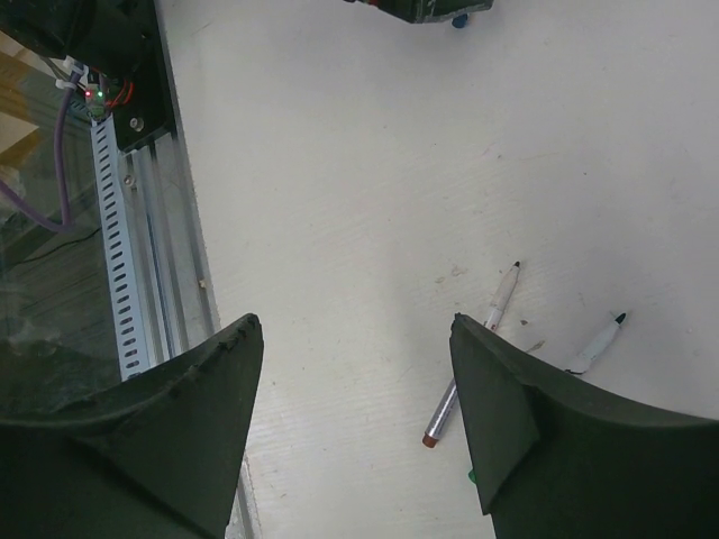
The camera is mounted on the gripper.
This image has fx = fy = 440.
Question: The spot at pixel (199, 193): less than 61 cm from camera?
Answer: yes

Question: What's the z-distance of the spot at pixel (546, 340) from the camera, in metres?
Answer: 0.268 m

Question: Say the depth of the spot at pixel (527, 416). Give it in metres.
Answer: 0.082 m

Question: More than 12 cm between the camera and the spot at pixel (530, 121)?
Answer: yes

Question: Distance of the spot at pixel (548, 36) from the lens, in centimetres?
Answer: 28.7 cm

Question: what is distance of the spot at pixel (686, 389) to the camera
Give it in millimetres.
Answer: 237 mm

